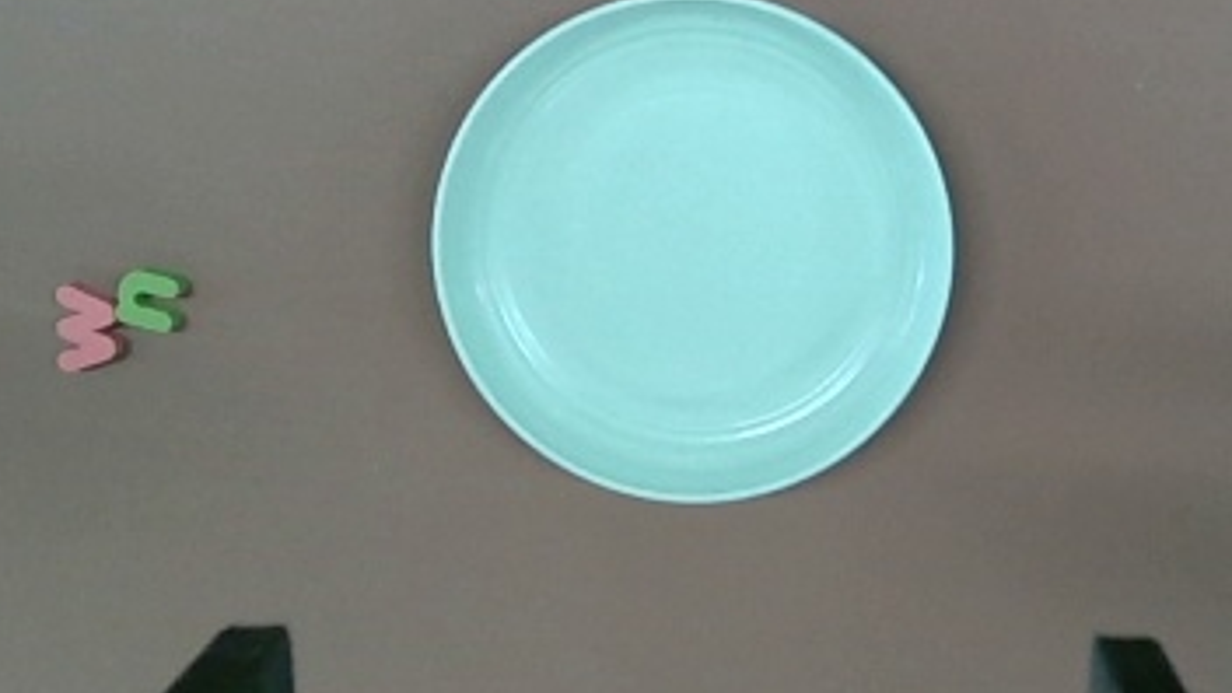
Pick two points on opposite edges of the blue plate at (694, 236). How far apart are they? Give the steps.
True size ≈ 19.7 cm
Opposite edges: (435, 246), (950, 246)
Apparent size = 950 − 435 = 515 px
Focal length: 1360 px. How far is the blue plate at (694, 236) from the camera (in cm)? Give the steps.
Depth = focal length × true size / apparent size = 1360 × 19.7 / 515 = 52.0 cm
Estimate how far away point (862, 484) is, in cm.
55.2
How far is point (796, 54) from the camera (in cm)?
51.7
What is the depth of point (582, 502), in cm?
55.8
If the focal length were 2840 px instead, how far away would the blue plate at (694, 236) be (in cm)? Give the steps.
Depth = focal length × true size / apparent size = 2840 × 19.7 / 515 = 108.6 cm
